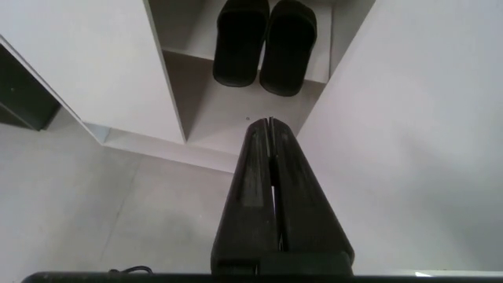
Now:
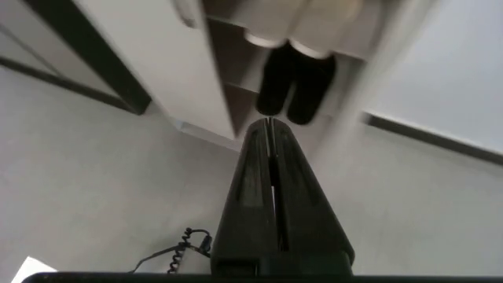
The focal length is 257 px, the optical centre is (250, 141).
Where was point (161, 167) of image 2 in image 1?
[78, 197]
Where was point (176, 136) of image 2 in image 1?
[99, 152]
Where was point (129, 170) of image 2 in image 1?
[24, 210]
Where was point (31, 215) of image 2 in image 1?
out of view
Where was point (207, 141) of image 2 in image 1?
[143, 153]
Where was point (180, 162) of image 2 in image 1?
[106, 186]
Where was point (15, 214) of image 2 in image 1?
out of view
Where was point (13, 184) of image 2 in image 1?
out of view
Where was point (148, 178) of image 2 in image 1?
[56, 217]
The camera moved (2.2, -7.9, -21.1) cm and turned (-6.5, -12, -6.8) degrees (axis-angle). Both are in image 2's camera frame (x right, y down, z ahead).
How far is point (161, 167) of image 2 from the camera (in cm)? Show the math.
In image 1: (78, 197)
Lens distortion: small
Without the rotation = (78, 197) rotated by (6.5, 12, 6.8) degrees = (146, 148)
Parallax in y = 148 - 167 = -19 px
Pixels from centre = 148 - 141 = 7 px
Depth = (focal length × move down - pixels from centre × move ahead) / parallax = (257 × (-7.9) - 7 × (-21.1)) / (-19) = (-2030.3 - (-147.7)) / (-19) = -1882.6 / (-19) = 99.1 cm
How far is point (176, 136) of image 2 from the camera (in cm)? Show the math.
In image 1: (99, 152)
Lens distortion: small
Without the rotation = (99, 152) rotated by (6.5, 12, 6.8) degrees = (165, 110)
Parallax in y = 110 - 136 = -26 px
Pixels from centre = 110 - 141 = -31 px
Depth = (focal length × move down - pixels from centre × move ahead) / parallax = (257 × (-7.9) - (-31) × (-21.1)) / (-26) = (-2030.3 - 654.1) / (-26) = -2684.4 / (-26) = 103.2 cm
